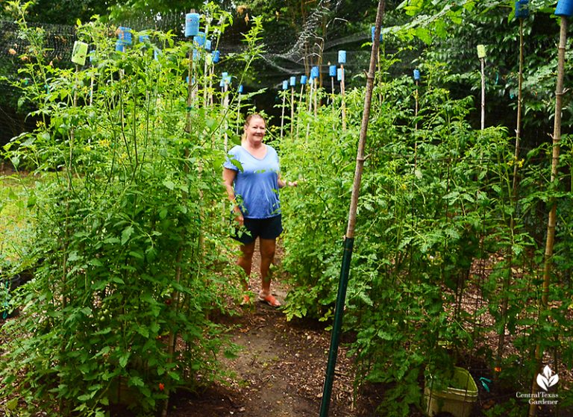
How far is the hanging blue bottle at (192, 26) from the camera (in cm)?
198.3
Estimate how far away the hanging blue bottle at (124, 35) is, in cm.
205.1
